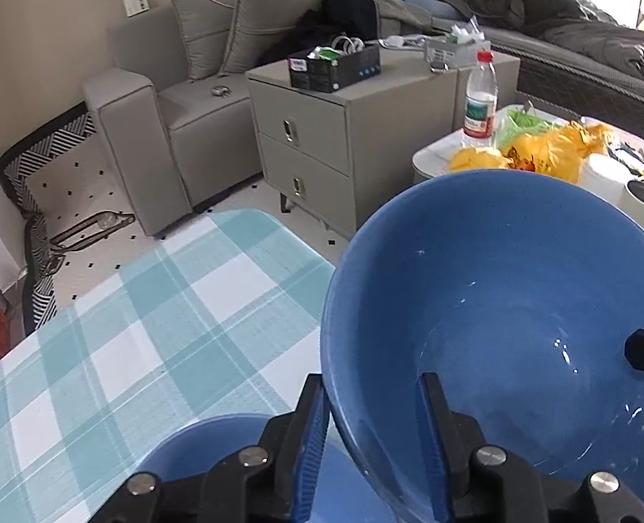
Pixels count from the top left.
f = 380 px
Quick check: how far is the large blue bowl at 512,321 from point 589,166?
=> roughly 494 millimeters
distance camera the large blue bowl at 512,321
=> roughly 176 millimeters
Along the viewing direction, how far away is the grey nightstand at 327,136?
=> roughly 797 millimeters
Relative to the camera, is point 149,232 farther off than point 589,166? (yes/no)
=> yes
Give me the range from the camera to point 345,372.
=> roughly 121 millimeters
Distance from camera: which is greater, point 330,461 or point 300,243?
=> point 300,243
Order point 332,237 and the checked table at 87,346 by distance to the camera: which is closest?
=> the checked table at 87,346
